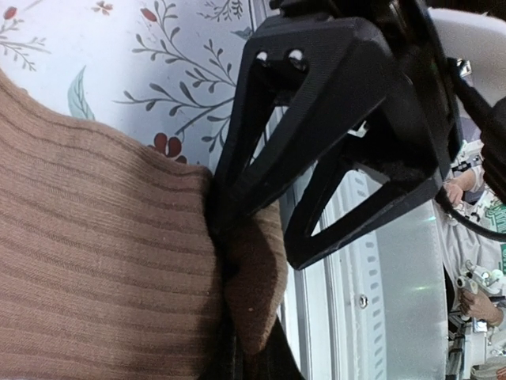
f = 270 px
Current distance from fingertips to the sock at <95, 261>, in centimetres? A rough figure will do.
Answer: ~6 centimetres
